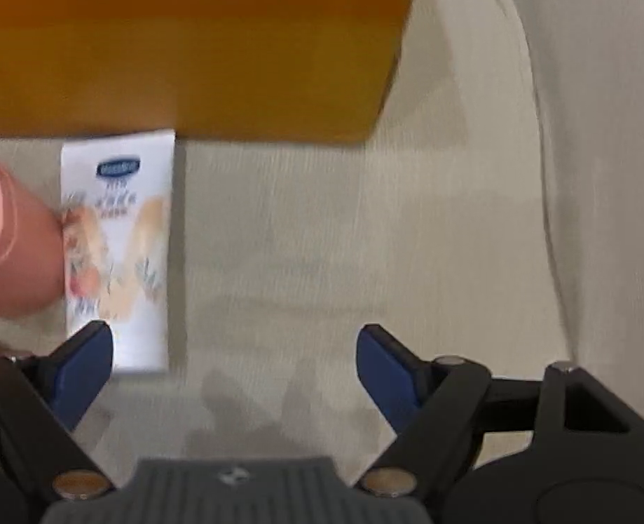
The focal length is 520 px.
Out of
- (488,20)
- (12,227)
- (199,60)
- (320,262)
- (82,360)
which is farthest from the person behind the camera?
(488,20)

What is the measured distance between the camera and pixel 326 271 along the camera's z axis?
0.24m

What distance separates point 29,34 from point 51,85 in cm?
3.4

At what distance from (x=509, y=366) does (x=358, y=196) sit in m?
0.11

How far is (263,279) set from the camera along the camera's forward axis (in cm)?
23.6

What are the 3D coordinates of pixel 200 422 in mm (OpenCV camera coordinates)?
(-49, 69, 213)

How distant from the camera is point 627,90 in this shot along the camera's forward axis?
0.25m

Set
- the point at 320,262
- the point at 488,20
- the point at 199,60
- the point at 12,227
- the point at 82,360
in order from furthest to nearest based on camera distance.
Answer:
the point at 488,20, the point at 320,262, the point at 199,60, the point at 12,227, the point at 82,360

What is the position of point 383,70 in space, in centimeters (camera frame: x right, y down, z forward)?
(2.8, -7.9, 21.0)

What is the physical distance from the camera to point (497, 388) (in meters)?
0.10

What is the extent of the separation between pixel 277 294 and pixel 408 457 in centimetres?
16.9

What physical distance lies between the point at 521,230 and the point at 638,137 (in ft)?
0.28

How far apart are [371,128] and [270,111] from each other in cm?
5.0

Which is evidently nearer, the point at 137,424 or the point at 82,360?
the point at 82,360

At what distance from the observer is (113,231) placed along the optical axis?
0.21 metres

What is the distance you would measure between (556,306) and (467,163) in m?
0.09

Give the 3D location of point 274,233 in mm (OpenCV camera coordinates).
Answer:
(-22, -13, 243)

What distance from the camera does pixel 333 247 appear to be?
0.804 ft

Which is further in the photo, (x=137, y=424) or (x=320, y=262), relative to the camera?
(x=320, y=262)

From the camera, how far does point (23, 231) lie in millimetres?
170

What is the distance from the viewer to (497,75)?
0.30m

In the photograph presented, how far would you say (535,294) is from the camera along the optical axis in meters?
0.26
